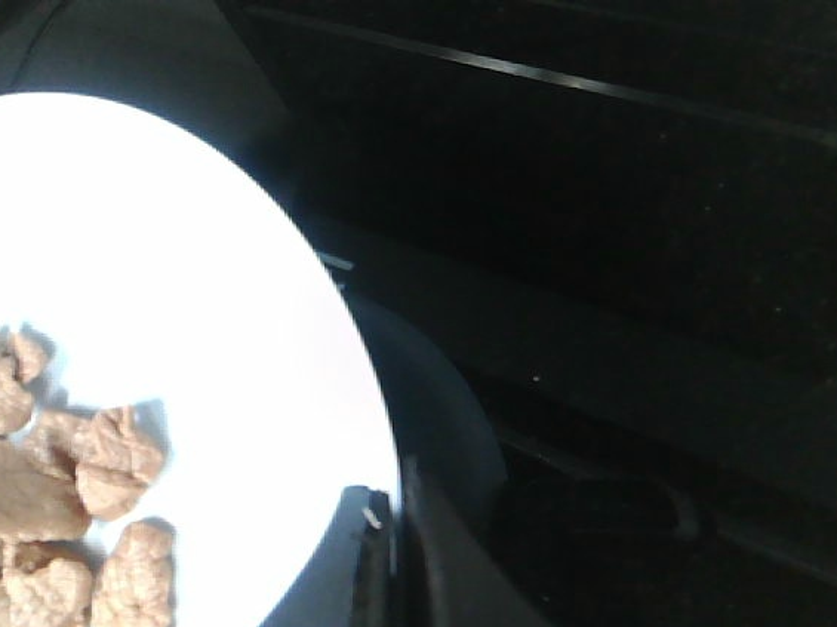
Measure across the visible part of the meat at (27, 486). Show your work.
Physical size ≈ 1.7 cm
Edges: (19, 540), (32, 456)
Size in pixels = √((32 - 19)² + (540 - 456)²) = 85 px
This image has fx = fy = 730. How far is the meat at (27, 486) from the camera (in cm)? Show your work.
Distance = focal length · physical size / size in pixels = 730 · 1.7 / 85 = 14.6 cm
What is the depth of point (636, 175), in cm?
18.2
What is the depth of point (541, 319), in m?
0.18
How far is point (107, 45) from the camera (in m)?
0.24
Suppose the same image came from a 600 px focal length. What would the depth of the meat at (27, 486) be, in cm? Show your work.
Distance = focal length · physical size / size in pixels = 600 · 1.7 / 85 = 12.0 cm
